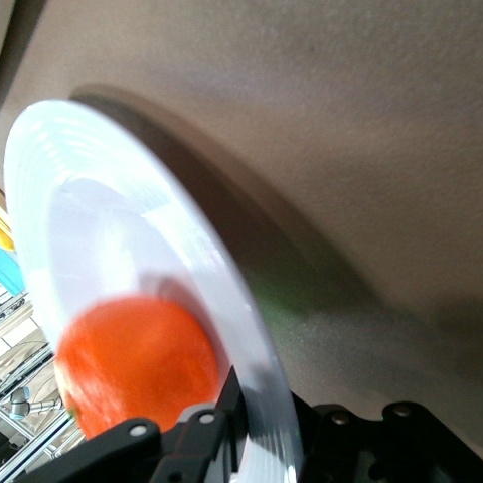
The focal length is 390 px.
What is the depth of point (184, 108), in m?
0.11
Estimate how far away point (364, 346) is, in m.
0.13
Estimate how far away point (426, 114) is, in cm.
6.2
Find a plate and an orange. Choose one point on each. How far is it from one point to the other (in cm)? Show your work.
Plate: at (106, 225), depth ~ 19.9 cm
Orange: at (135, 357), depth ~ 15.7 cm
Offset in the image plane ~ 6.3 cm
Depth offset = 19.9 - 15.7 = 4.2 cm
Straight-line distance = sqrt(offset in the image plane**2 + depth offset**2) = sqrt(6.3**2 + 4.2**2) = 7.6 cm
